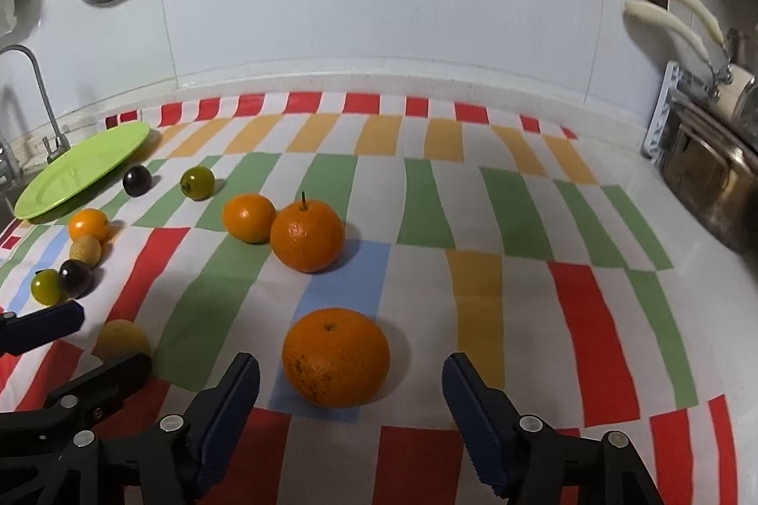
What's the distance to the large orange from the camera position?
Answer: Roughly 111 mm from the viewpoint.
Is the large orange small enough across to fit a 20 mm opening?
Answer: no
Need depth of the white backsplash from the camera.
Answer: 311 mm or so.
